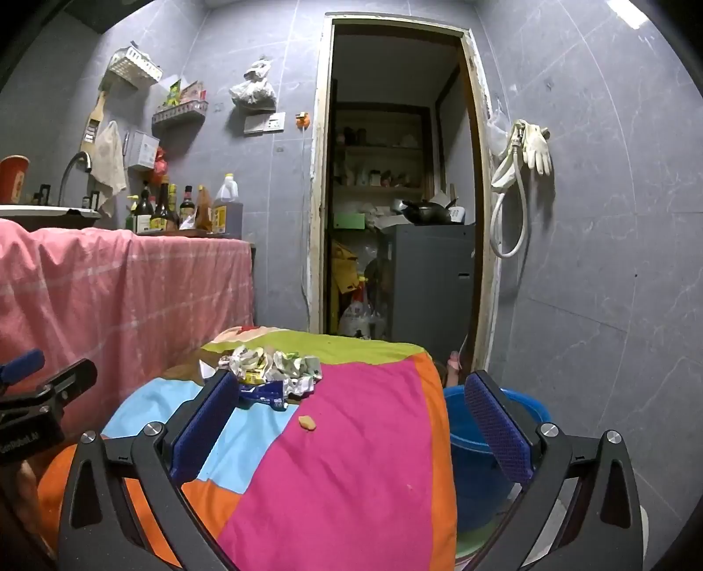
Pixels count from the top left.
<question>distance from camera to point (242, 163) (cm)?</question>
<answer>Looks like 92.3 centimetres.</answer>
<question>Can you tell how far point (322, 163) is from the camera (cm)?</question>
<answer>95.0 centimetres from the camera.</answer>
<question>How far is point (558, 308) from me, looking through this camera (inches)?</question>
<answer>Estimated at 27.5 inches.</answer>
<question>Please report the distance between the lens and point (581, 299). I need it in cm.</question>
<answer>It's 58.7 centimetres away.</answer>
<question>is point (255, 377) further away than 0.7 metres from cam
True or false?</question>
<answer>False</answer>
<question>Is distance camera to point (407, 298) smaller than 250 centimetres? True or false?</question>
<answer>True</answer>
